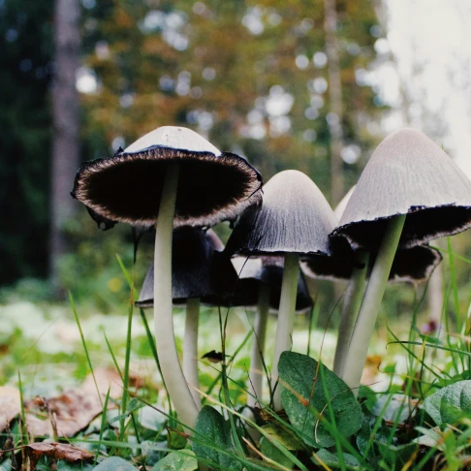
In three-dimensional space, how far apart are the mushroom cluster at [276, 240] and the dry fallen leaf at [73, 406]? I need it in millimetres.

128 mm.

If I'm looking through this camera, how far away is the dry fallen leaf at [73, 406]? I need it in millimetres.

233 mm.

